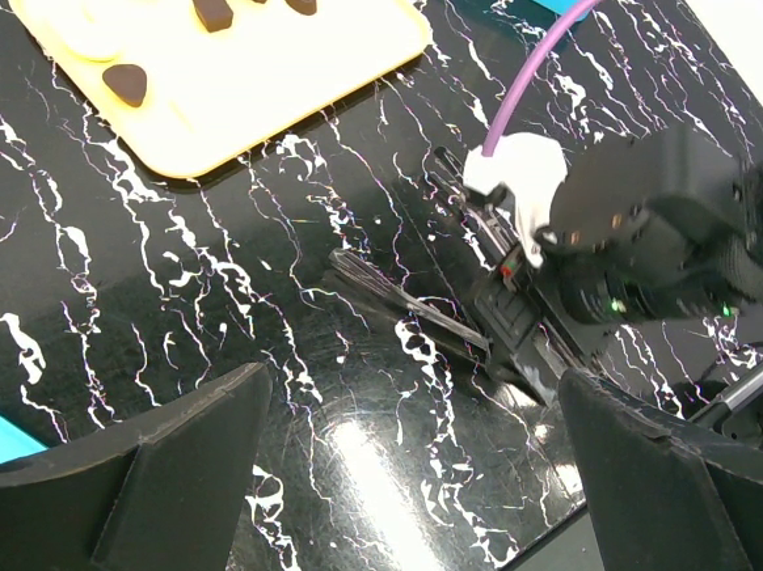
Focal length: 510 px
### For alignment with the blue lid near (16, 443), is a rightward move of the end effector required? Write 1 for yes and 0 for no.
0

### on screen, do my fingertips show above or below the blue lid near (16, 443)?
above

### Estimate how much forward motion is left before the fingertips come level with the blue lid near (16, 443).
6.1 centimeters

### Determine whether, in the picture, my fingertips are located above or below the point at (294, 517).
above

